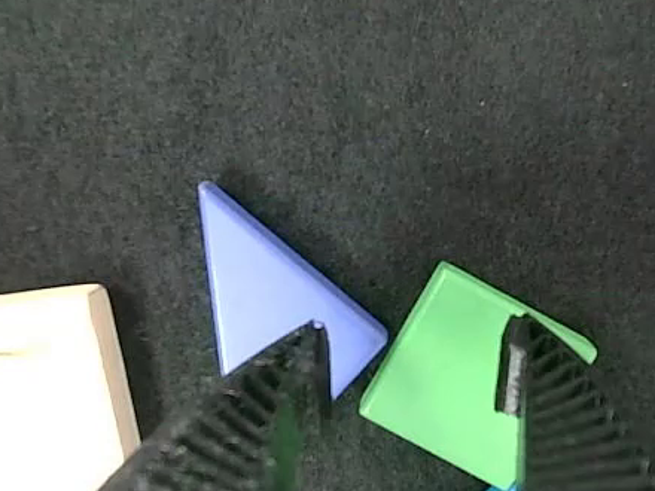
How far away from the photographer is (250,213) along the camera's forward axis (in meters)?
0.140

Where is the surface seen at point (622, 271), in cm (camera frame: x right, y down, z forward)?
(6.0, 0.5, 13.2)

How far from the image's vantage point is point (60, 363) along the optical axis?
147mm

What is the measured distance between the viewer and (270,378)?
11.3 centimetres

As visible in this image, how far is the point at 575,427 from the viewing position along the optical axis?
95 millimetres

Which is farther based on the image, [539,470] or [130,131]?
[130,131]

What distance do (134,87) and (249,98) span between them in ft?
0.074

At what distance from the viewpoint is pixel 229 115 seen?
0.137 m

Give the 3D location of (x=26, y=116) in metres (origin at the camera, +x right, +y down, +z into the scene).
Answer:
(-0.060, -0.026, 0.143)

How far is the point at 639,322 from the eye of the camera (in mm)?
133

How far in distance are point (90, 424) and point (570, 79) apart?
0.123 metres

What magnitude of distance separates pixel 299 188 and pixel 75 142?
4.6 centimetres

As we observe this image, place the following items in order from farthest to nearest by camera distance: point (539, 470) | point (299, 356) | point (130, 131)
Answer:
point (130, 131)
point (299, 356)
point (539, 470)

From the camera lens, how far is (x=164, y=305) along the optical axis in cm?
14.6

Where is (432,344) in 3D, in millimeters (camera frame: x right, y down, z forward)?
(21, 20, 131)

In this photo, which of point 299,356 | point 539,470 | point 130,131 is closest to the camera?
point 539,470

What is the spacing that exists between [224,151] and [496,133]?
0.179 ft

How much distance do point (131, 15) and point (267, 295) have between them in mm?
60

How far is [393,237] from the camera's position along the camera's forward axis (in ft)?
0.450

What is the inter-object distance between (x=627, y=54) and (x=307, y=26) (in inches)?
2.43

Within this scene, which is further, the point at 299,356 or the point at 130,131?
the point at 130,131

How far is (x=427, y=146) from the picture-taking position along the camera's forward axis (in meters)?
0.133

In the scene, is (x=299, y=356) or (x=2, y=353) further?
(x=2, y=353)
